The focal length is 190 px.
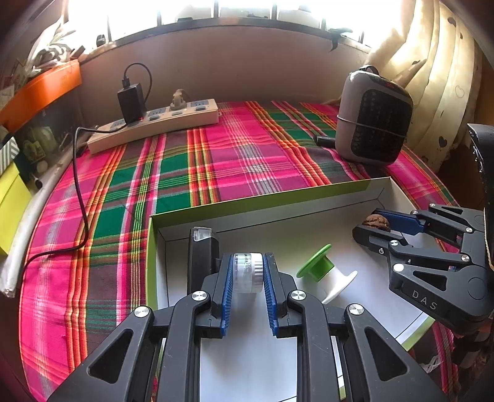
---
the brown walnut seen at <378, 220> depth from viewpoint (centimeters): 14.6
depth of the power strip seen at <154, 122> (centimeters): 26.7
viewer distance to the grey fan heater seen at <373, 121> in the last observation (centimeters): 18.4
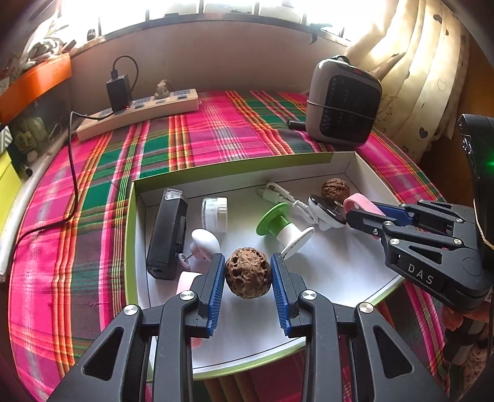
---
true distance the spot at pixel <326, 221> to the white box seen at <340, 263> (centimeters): 4.0
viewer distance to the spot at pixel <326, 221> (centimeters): 14.4
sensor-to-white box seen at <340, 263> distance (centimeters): 14.5
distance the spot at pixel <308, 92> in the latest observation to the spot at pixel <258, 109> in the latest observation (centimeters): 26.3
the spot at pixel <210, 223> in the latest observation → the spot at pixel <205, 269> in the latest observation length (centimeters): 3.4
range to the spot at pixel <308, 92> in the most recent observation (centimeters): 47.1
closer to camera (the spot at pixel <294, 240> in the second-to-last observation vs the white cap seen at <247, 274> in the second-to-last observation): white cap seen at <247, 274> in the second-to-last observation
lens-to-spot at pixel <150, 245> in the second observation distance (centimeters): 11.2
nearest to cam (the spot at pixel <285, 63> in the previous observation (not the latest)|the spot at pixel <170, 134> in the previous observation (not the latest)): spot at pixel <170, 134> in the previous observation (not the latest)
